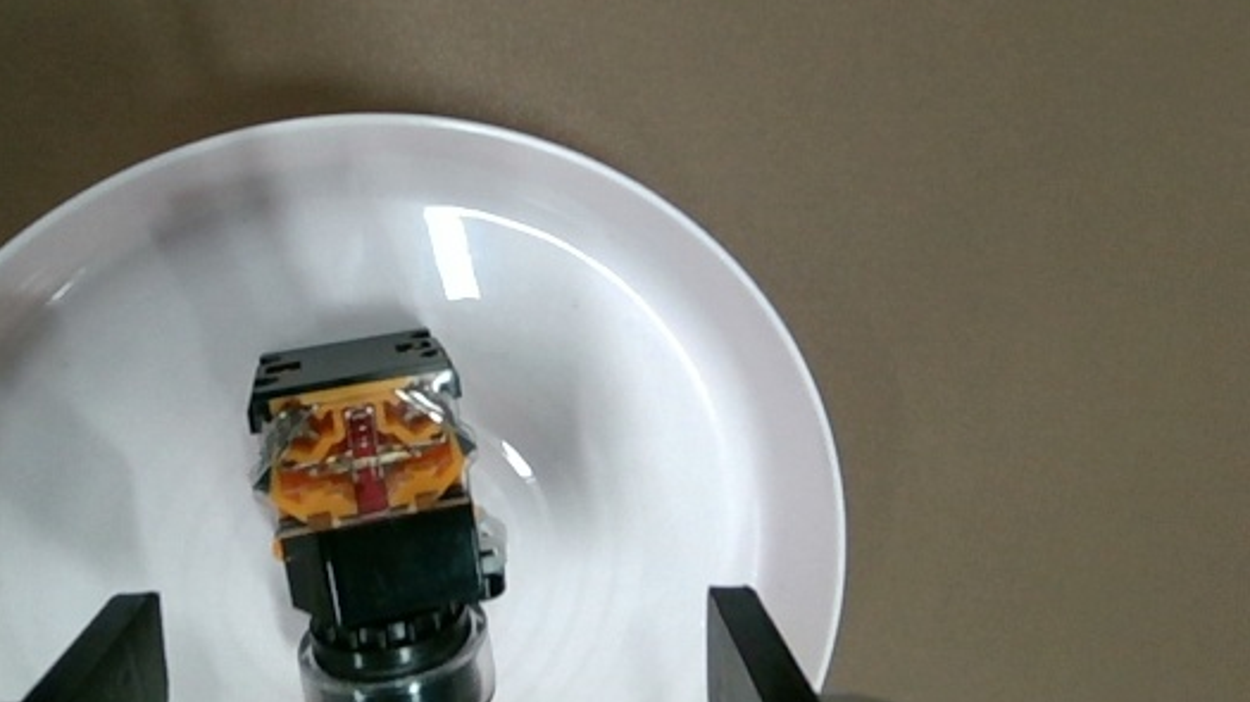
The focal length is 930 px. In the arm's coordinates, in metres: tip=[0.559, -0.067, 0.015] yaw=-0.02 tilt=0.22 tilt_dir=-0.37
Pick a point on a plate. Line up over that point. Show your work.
Plate: at (682, 362)
Spot straight below the gripper: (435, 605)
Gap right in the image ≈ 0.053 m
Gap up in the image ≈ 0.036 m
Image right, in the arm's axes = (cos(yaw), sin(yaw)) = (cos(-0.02), sin(-0.02)) = (1.000, -0.020)
Image up, in the arm's axes = (-sin(yaw), cos(yaw)) = (0.020, 1.000)
Move = gap right · image right + gap up · image up = 0.053 · (1.000, -0.020) + 0.036 · (0.020, 1.000) = (0.054, 0.035) m
Target = tip + move = (0.559, -0.067) + (0.054, 0.035) = (0.613, -0.032) m
Length of the move = √(0.054² + 0.035²) = 0.064 m
Lined up to begin with (within 0.02 m)? 0.064 ≥ 0.02, so no
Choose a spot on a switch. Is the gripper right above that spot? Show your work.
Switch: at (367, 505)
Spot straight below the gripper: (435, 605)
Gap right in the image ≈ -0.011 m
Gap up in the image ≈ 0.024 m
Image right, in the arm's axes = (cos(yaw), sin(yaw)) = (cos(-0.02), sin(-0.02)) = (1.000, -0.020)
Image up, in the arm's axes = (-sin(yaw), cos(yaw)) = (0.020, 1.000)
Move = gap right · image right + gap up · image up = -0.011 · (1.000, -0.020) + 0.024 · (0.020, 1.000) = (-0.011, 0.024) m
Target = tip + move = (0.559, -0.067) + (-0.011, 0.024) = (0.548, -0.043) m
Length of the move = √((-0.011)² + 0.024²) = 0.026 m
Lined up (within 0.02 m)? 0.026 ≥ 0.02, so no
